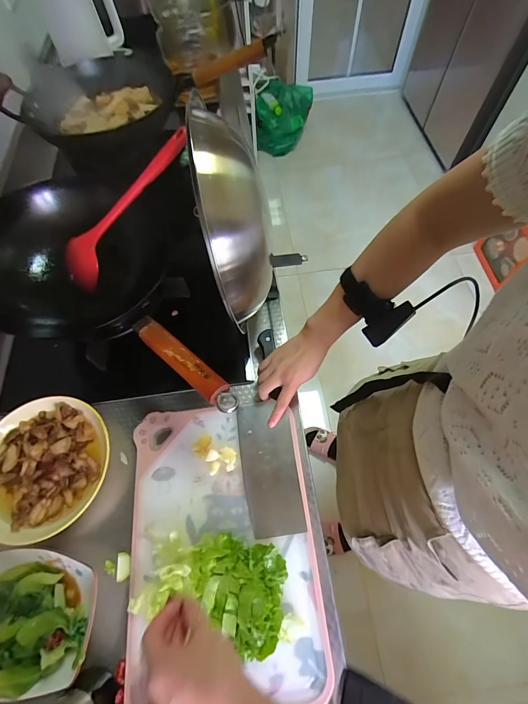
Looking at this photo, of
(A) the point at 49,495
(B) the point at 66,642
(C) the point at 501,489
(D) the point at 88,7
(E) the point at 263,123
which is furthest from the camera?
(E) the point at 263,123

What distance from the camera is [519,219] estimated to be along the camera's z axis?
0.27 m

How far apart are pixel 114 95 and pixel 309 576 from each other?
3.321 feet

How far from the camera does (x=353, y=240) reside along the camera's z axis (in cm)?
163.0

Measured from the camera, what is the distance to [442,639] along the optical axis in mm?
1041

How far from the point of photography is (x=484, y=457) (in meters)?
0.26

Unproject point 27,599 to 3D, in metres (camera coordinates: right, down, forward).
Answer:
(-0.295, 0.309, 0.403)

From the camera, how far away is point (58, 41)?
86.5 cm

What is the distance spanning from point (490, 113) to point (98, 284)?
1740 mm

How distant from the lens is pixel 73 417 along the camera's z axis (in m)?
0.51

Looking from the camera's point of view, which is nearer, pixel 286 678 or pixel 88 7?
pixel 286 678

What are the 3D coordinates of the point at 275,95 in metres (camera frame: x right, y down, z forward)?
(0.056, -1.266, 1.595)

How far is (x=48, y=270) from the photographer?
0.58 meters

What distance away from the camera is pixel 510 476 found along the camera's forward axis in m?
0.23

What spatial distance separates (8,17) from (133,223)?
81.7 cm

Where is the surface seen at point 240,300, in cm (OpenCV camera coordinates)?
(-3.4, -7.4, 46.6)

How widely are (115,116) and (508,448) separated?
903mm

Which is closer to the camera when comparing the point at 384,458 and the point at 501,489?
the point at 501,489

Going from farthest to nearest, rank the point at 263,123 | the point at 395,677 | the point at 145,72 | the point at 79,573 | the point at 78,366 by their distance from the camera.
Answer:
1. the point at 263,123
2. the point at 395,677
3. the point at 145,72
4. the point at 78,366
5. the point at 79,573

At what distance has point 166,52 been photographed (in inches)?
32.50

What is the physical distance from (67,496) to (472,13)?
2363 mm

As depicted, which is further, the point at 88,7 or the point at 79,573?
the point at 88,7

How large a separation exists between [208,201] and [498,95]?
63.26 inches
